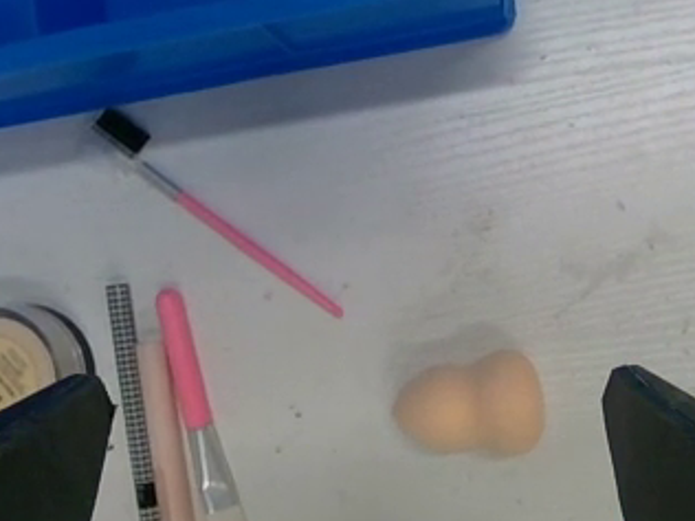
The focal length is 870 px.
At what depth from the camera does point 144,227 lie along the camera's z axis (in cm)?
37.0

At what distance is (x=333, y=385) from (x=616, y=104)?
15.8 centimetres

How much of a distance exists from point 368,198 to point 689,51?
13.6 cm

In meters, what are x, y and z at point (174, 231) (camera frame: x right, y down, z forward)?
(-0.072, -0.012, 0.368)

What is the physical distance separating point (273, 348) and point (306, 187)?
6.7 cm

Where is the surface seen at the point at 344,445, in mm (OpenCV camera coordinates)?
(-1, 75, 353)

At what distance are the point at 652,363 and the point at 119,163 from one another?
23.2cm

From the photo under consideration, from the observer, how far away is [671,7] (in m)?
0.328

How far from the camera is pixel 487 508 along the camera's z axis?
1.122 ft

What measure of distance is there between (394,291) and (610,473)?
110 millimetres

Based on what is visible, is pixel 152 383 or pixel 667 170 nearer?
pixel 667 170

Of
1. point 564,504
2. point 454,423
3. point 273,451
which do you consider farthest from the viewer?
point 273,451

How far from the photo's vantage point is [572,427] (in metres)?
0.336

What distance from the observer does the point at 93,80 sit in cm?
34.1

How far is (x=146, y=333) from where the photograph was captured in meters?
0.369

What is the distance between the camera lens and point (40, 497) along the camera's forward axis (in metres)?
0.121

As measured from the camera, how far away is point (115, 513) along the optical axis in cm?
37.3

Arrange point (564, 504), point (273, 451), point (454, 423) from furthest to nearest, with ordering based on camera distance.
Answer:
point (273, 451), point (564, 504), point (454, 423)

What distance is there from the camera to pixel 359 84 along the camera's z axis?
0.352m

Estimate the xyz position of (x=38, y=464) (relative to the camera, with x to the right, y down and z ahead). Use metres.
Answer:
(-0.042, 0.028, 0.121)

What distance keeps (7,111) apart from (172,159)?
0.230ft

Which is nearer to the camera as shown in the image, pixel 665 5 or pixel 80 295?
pixel 665 5

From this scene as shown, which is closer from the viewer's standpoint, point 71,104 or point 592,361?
point 592,361
